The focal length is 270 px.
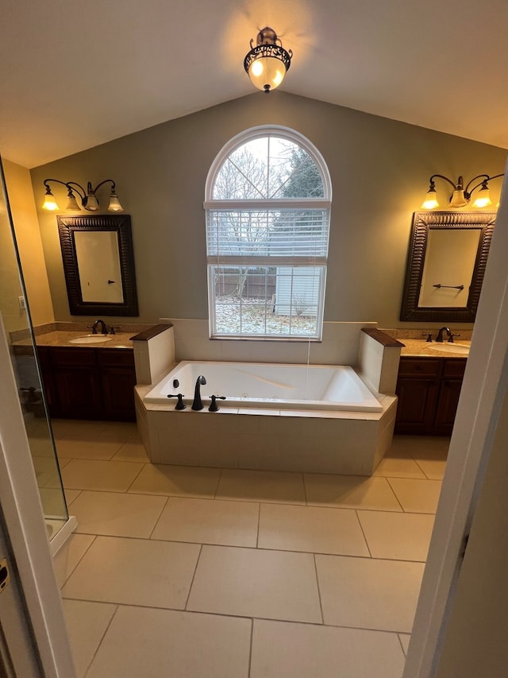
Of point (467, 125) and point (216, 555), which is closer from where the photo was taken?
point (216, 555)

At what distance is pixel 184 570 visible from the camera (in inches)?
53.7

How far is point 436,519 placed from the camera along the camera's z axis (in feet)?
2.23

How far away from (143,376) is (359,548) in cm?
198

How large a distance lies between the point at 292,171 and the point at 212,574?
3068 mm

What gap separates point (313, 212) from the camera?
2.64 m

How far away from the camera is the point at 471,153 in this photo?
7.88 feet

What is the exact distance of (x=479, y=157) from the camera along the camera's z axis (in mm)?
2408

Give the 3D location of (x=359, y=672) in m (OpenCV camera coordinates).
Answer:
(0.40, 1.26, 1.03)

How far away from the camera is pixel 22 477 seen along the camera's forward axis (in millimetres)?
579

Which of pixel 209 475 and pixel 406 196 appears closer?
pixel 209 475

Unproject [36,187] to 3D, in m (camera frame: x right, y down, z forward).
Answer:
(-2.16, -1.49, 2.71)

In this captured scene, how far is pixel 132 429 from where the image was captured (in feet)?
8.43

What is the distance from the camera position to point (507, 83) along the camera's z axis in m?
1.72

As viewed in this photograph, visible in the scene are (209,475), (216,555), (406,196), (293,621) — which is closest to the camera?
(293,621)

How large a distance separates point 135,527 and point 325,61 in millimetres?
3258

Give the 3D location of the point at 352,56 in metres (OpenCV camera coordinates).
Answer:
(0.64, -1.85, 1.80)

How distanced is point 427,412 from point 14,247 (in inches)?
123

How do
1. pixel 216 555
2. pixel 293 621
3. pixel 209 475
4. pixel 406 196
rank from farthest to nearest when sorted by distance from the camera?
pixel 406 196, pixel 209 475, pixel 216 555, pixel 293 621

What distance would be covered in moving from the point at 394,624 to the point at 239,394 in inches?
75.5

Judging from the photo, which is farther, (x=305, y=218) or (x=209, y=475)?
(x=305, y=218)

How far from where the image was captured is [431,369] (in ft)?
7.65

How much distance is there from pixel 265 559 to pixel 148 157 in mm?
3252
